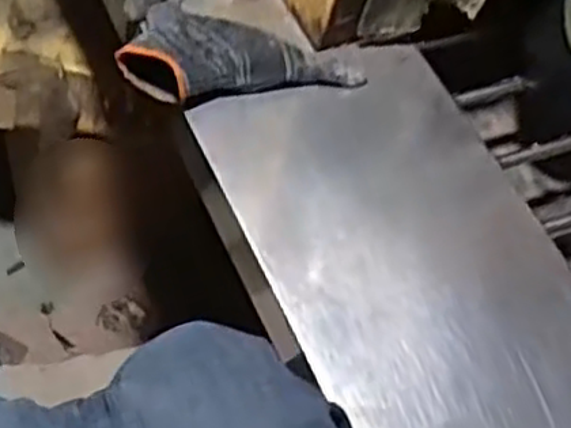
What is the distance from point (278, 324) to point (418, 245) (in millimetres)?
115

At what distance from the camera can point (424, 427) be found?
1.867ft

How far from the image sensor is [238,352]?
1.486 feet

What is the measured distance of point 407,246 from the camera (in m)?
0.642

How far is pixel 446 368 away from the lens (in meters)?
0.597

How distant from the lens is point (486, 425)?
1.905ft

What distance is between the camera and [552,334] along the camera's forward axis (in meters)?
0.631

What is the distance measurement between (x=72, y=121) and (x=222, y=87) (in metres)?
0.420

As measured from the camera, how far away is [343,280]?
0.615 m

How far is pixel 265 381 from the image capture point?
439 mm

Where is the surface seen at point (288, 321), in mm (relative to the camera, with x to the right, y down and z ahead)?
(0, 73, 595)

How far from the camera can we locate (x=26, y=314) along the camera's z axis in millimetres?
1284

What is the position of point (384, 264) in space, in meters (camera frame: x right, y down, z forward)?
(0.064, 0.036, 0.629)

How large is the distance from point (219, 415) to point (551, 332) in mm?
300

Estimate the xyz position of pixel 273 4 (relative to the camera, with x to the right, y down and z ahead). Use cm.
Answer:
(-1.5, -17.4, 76.2)

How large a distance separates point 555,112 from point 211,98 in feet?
0.994
